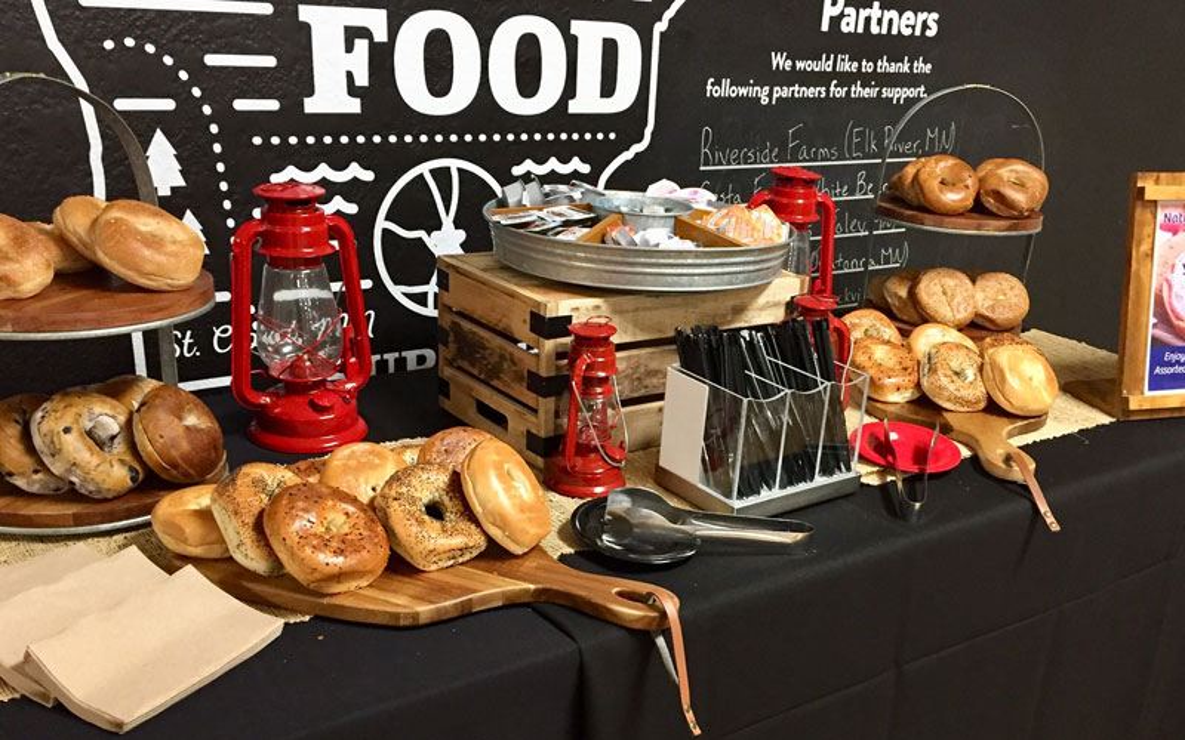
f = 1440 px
To fit around the bagel at pixel (326,537), the fingers should spread 0.11 m.
Taking its longest dimension, the metal serving platter at pixel (636,262) measures about 0.31 m.
The small red lantern at pixel (299,324) measures 0.15 m across.
In camera coordinates, the metal serving platter at pixel (636,262) has a depth of 1.50 m.
The z-distance from the camera to the small red lantern at pixel (299,324) is 1.56 m.
By my estimate, the metal serving tong at pixel (691,524) is 1.41 m from the camera.
Seen from the camera, the clear acrylic utensil holder at pixel (760,440) lies at a depth of 1.46 m.
The length of the small red lantern at pixel (299,324) is about 0.29 m.
